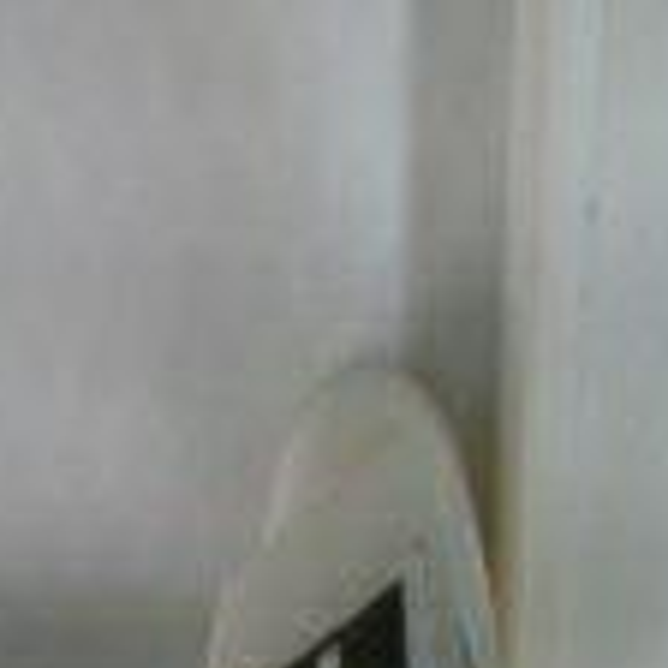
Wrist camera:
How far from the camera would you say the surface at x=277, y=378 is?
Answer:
14.9 centimeters.
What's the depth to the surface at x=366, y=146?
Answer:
14.3 centimeters.
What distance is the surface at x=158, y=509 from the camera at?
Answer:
15.2 centimeters.
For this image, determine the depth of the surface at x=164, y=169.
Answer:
14.5 centimeters.
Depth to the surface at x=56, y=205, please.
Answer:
14.6 centimeters.
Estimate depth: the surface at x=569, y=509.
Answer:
12.4 centimeters.
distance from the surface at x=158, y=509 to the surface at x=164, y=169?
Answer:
3.1 centimeters.
